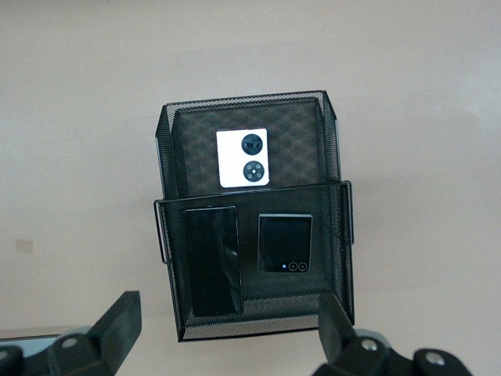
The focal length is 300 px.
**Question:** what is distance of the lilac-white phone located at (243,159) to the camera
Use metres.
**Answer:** The lilac-white phone located at (243,159) sits about 0.454 metres away.

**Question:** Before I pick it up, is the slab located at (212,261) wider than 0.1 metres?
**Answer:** No.

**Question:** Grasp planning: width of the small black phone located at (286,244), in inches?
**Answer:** Something like 2.8 inches.

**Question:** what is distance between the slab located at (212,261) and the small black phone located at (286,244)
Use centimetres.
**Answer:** I get 10.4 centimetres.

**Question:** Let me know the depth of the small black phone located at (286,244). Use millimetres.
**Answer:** Looks like 414 millimetres.

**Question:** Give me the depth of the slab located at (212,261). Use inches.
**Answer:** Around 16.4 inches.

